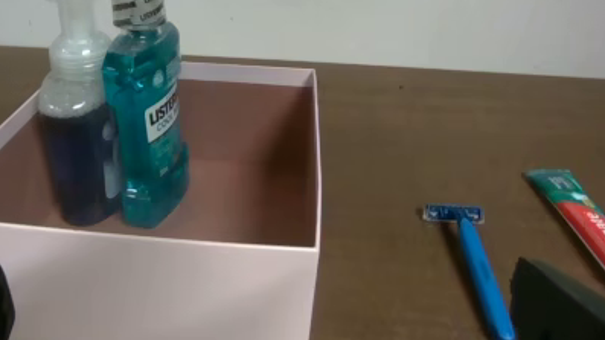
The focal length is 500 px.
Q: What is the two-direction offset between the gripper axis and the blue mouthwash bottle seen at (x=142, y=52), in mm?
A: It's 66 millimeters left and 22 millimeters down.
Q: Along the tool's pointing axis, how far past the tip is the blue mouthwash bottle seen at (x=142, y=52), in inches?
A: Roughly 8.4 inches ahead of the tips.
